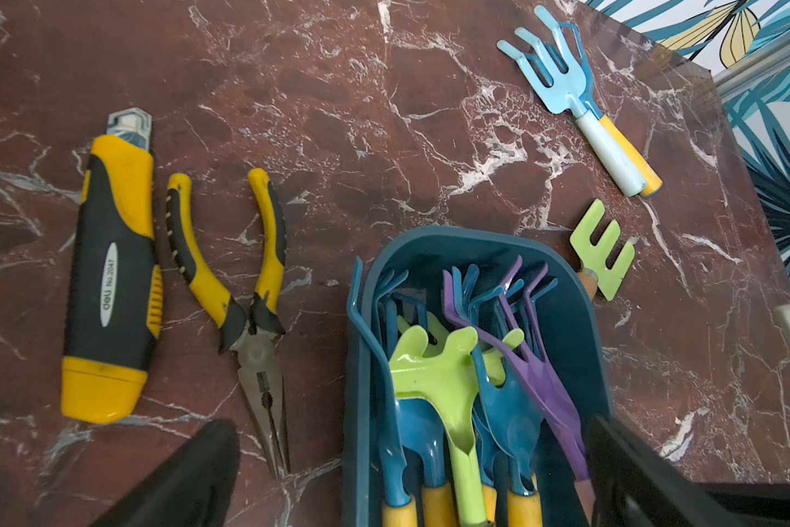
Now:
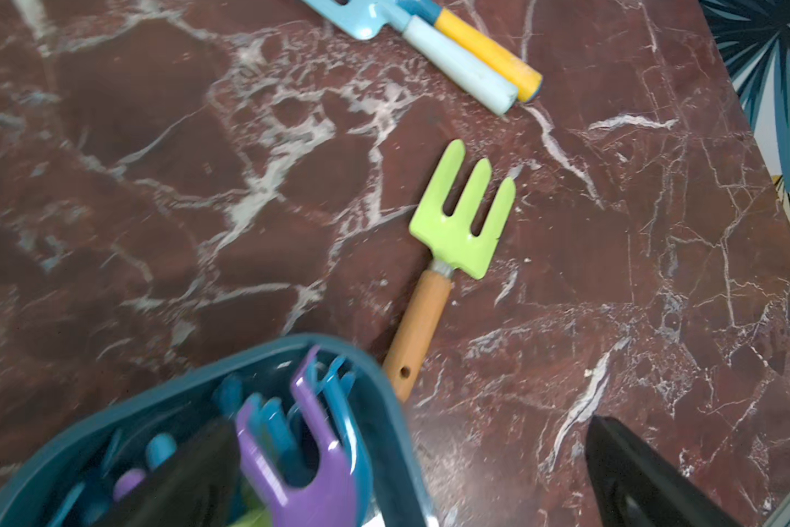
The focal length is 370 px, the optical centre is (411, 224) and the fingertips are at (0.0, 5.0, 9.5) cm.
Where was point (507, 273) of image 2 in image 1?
[624, 308]
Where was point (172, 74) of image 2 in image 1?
[445, 82]
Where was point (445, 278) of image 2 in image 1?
[593, 281]
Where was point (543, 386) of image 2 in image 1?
[644, 413]
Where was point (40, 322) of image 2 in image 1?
[346, 185]
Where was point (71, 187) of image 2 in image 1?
[380, 117]
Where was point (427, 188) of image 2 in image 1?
[580, 221]
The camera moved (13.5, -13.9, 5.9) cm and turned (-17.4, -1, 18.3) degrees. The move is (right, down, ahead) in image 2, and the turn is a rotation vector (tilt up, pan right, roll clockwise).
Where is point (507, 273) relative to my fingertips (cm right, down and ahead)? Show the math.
In image 1: (624, 308)
Lens distortion: small
With the camera's turn undone = (624, 308) rotated by (17.4, 1, -18.3) degrees = (632, 123)
Disparity in y = 123 − 273 = -150 px
Pixels from centre = 123 − 224 = -101 px
Depth = (focal length × move down − pixels from centre × move ahead) / disparity = (370 × (-13.9) − (-101) × 5.9) / (-150) = (-5143 − (-595.9)) / (-150) = -4547.1 / (-150) = 30.3 cm
Right of the camera ≈ 7.8 cm
Down from the camera ≈ 3.7 cm
From the fingertips = (right, down, depth) − fingertips = (7.8, 3.7, 30.3) − (0.0, 5.0, 9.5) = (7.8, -1.3, 20.8) cm
Would the fingertips close on that exact spot? no
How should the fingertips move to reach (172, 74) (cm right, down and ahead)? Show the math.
In image 1: (445, 82)
Lens distortion: small
With the camera's turn undone = (445, 82) rotated by (17.4, 1, -18.3) degrees = (383, -73)
Disparity in x = 383 − 172 = 211 px
Pixels from centre = 383 − 411 = -28 px
Depth = (focal length × move right − pixels from centre × move ahead) / disparity = (370 × 13.5 − (-28) × 5.9) / 211 = (4995 − (-165.2)) / 211 = 5160.2 / 211 = 24.5 cm
Right of the camera ≈ -15.9 cm
Down from the camera ≈ -9.3 cm
From the fingertips = (right, down, depth) − fingertips = (-15.9, -9.3, 24.5) − (0.0, 5.0, 9.5) = (-15.9, -14.3, 15.0) cm
Would the fingertips close on that exact spot? no
